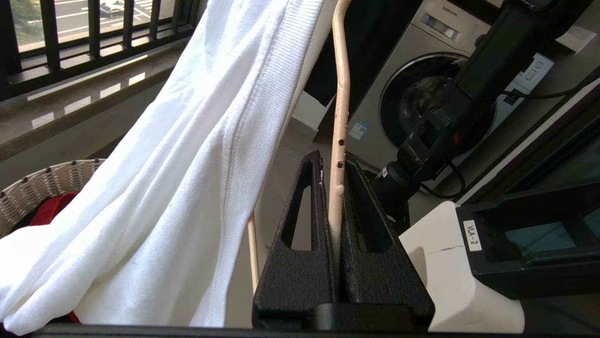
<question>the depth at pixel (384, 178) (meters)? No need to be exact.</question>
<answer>I'd say 0.67 meters.</answer>
